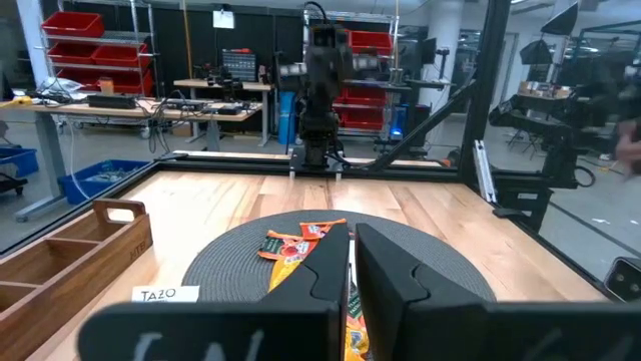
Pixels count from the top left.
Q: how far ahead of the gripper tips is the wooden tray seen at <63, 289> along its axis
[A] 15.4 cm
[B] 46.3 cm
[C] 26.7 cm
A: A
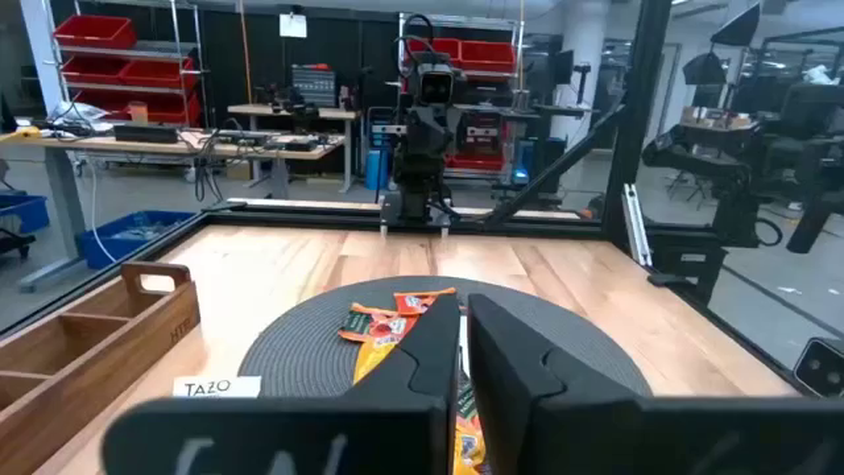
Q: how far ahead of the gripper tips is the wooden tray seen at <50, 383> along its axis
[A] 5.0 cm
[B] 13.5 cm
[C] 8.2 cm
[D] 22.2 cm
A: B
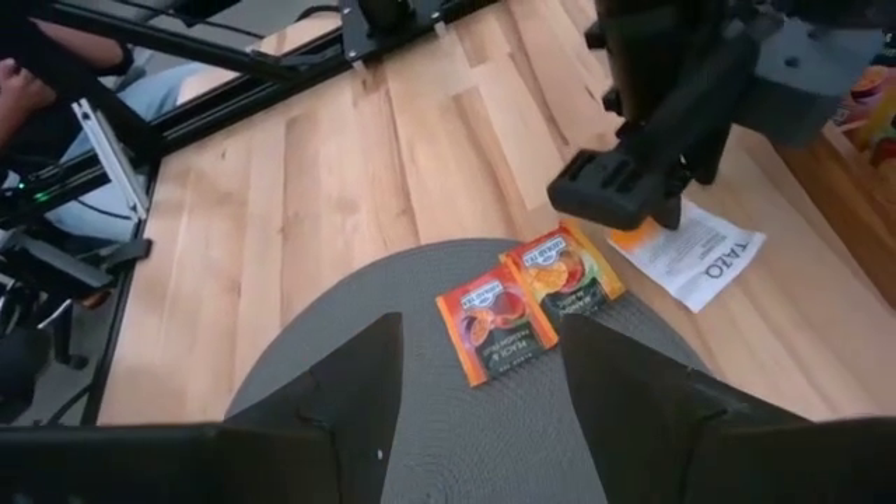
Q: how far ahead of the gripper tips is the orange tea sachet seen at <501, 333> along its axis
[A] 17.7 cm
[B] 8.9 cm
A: A
